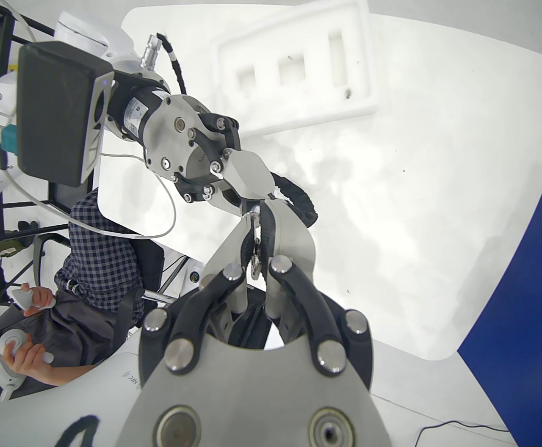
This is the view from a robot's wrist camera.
Q1. I'd like the distance from the camera to point x=427, y=48. In cm, please. No need to be exact. Spell it out.
A1. Thirty-two centimetres

Q2. I'd like the distance from the camera to point x=203, y=67. In cm, please. No need to be exact. Spell it out.
A2. Forty-five centimetres

Q3. I'd like the distance from the camera to point x=413, y=74. In cm, please. No need to be exact. Spell it out.
A3. Thirty-three centimetres

Q4. I'd like the distance from the camera to point x=169, y=133. In cm, please. No need to be exact. Spell it out.
A4. Eighteen centimetres

Q5. I'd like the distance from the camera to point x=225, y=350. In cm, please. No need to be exact. Spell it out.
A5. Six centimetres

Q6. I'd like the distance from the camera to point x=63, y=342. In cm, please. No need to be exact. Spell it out.
A6. Sixty-one centimetres

